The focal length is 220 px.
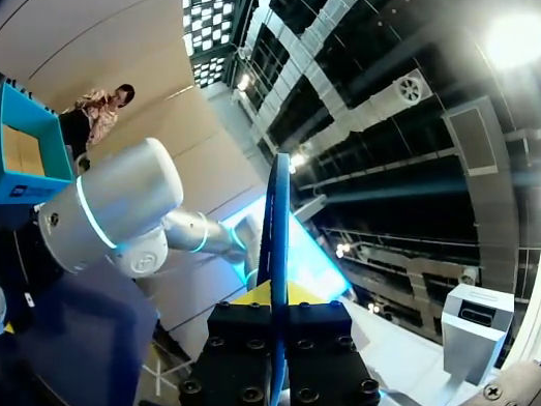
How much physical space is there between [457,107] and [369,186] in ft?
9.583

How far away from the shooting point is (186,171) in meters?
2.215

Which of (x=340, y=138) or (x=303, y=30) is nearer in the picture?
(x=303, y=30)

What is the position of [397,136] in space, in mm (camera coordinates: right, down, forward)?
(2417, -1268, 3528)

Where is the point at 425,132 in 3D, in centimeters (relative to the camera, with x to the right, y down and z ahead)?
(270.5, -123.4, 298.1)

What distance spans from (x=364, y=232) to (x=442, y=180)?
298.1 centimetres

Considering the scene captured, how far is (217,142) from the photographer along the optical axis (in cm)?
234.0

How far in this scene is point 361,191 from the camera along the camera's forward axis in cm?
516.5

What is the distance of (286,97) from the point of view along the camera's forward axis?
17.409ft

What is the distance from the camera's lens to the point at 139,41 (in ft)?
4.722

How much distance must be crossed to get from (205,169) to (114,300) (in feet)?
5.898

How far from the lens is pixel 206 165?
2.266m

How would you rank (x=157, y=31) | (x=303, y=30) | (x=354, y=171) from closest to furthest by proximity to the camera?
(x=157, y=31)
(x=303, y=30)
(x=354, y=171)

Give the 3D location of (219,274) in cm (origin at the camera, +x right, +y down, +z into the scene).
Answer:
(-50.9, 71.6, 206.1)

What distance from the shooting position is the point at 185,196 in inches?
85.10

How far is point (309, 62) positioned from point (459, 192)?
13.292 ft

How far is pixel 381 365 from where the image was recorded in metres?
1.748

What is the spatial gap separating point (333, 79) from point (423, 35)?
216.3 centimetres

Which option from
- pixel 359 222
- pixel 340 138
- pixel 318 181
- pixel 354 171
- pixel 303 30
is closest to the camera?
pixel 303 30

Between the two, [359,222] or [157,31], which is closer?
[157,31]

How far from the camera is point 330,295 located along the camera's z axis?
152.0cm

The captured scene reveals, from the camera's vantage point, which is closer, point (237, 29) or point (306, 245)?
point (306, 245)

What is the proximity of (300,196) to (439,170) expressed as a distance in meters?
4.926
